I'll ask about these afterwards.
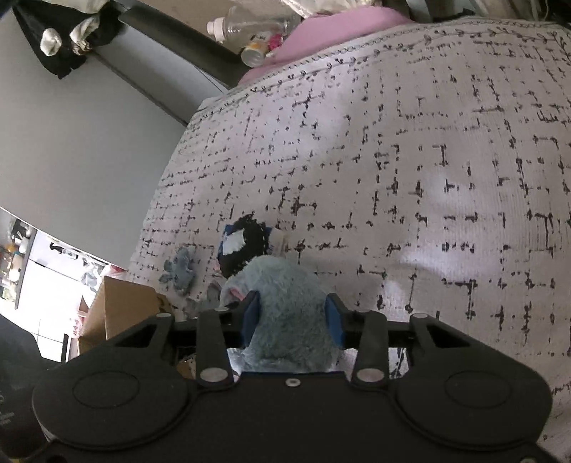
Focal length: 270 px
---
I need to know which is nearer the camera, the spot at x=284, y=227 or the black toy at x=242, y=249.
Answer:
the black toy at x=242, y=249
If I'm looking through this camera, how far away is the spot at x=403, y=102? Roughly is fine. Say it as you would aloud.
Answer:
twenty-two centimetres
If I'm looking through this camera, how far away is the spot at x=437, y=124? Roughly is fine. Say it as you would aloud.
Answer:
nineteen centimetres
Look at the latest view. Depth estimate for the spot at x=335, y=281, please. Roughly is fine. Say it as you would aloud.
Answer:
nineteen centimetres
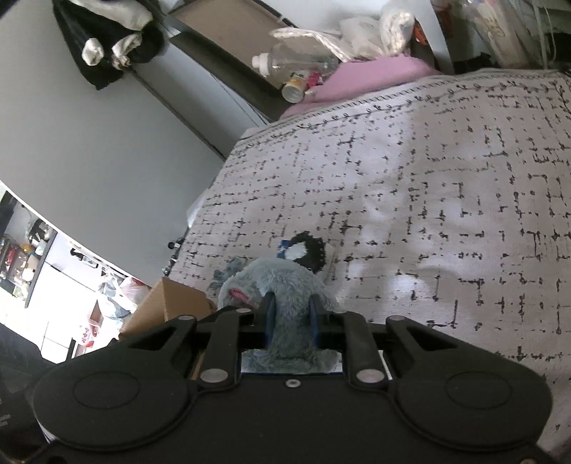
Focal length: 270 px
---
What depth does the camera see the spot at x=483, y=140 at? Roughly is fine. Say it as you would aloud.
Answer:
twenty-four centimetres
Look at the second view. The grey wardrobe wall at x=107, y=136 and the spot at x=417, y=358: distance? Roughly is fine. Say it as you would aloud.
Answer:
one hundred fifty-three centimetres
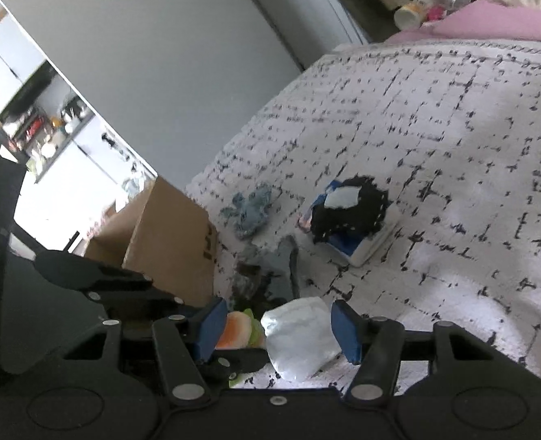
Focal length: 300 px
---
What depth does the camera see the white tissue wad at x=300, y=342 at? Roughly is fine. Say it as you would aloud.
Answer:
sixteen centimetres
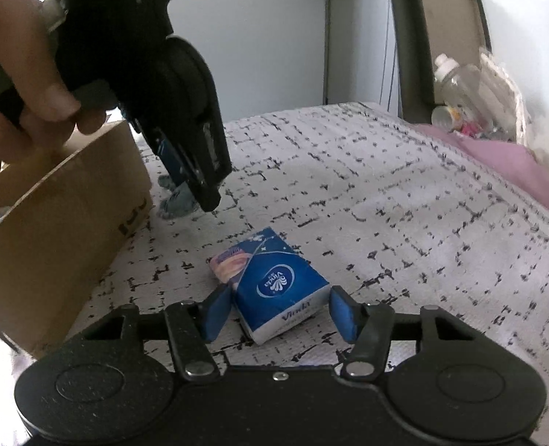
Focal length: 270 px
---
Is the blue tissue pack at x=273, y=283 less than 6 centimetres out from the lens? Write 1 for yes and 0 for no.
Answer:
0
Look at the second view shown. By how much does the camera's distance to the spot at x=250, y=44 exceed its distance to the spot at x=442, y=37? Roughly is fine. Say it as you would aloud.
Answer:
twenty-seven centimetres
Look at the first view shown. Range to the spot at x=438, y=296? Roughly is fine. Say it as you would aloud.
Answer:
fourteen centimetres
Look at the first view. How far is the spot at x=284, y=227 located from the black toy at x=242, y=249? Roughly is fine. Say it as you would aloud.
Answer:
five centimetres
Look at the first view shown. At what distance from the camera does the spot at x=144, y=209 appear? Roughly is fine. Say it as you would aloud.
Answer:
one hundred thirty centimetres
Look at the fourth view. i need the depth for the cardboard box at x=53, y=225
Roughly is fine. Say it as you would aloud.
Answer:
fourteen centimetres
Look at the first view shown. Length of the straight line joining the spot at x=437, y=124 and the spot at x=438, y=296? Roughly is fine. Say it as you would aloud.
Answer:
fourteen centimetres
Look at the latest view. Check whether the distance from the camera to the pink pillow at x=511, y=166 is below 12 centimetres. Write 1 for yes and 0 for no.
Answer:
0
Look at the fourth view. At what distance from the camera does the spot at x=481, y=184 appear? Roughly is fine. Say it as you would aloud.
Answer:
twenty-five centimetres
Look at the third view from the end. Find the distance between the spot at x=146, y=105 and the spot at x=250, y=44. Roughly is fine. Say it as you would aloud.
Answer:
ninety-five centimetres
